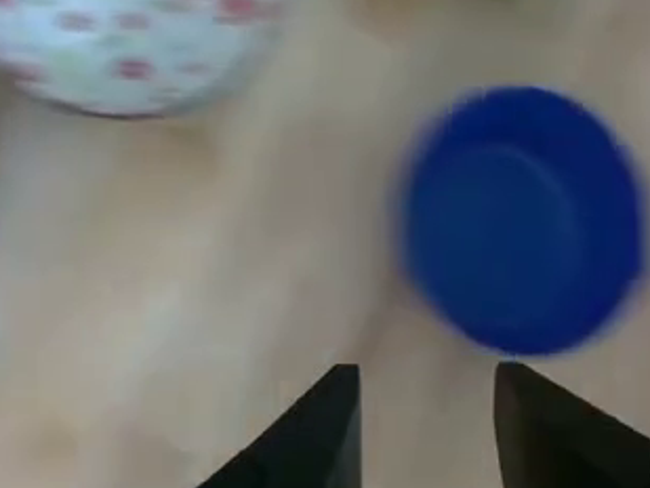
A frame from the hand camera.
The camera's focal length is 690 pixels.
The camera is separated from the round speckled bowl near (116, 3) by 269 millimetres.
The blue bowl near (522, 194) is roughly 119 millimetres across.
